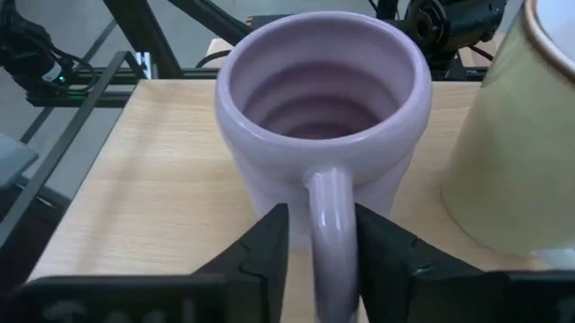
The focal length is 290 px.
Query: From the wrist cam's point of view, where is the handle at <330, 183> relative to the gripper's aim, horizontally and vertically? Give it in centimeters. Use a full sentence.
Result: Lining up the fingers on the handle at <330, 183> means moving them 0.2 cm to the right and 1.9 cm up.
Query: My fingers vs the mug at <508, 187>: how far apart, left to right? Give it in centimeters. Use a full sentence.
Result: The off-center distance of the mug at <508, 187> from the gripper centerline is 8.7 cm to the right.
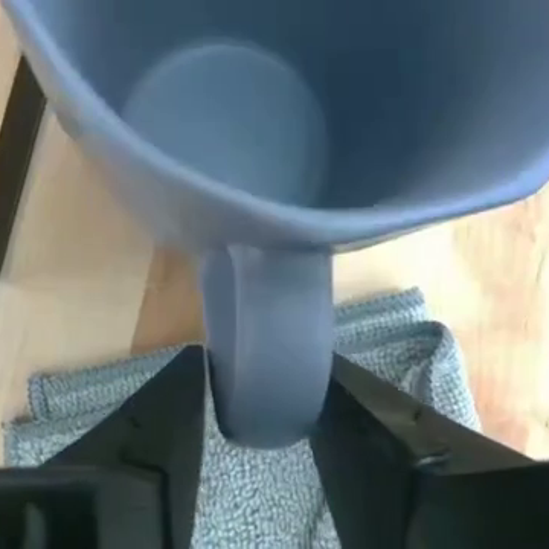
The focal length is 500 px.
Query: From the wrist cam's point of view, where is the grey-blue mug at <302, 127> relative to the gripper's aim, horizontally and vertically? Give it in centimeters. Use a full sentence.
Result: Lining up the fingers on the grey-blue mug at <302, 127> means moving them 2.1 cm to the right and 4.4 cm up.
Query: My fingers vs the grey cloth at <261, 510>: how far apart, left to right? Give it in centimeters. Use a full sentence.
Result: The off-center distance of the grey cloth at <261, 510> from the gripper centerline is 0.6 cm to the right.
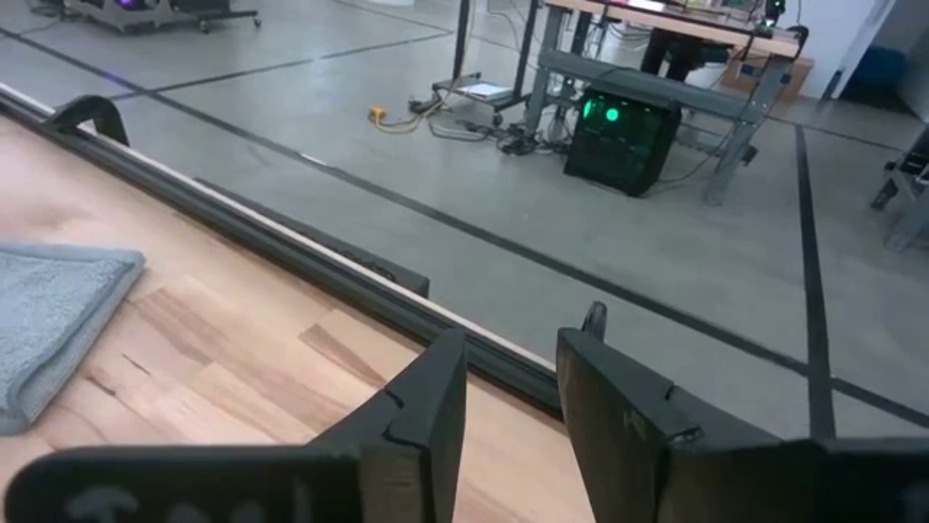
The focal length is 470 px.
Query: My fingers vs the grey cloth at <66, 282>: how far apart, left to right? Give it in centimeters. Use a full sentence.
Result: The off-center distance of the grey cloth at <66, 282> from the gripper centerline is 28.8 cm to the left.
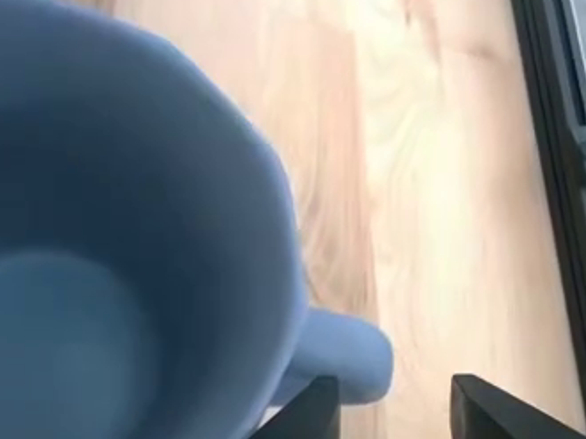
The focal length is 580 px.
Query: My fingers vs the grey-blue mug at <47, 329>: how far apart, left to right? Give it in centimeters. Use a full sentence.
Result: The off-center distance of the grey-blue mug at <47, 329> from the gripper centerline is 9.2 cm to the left.
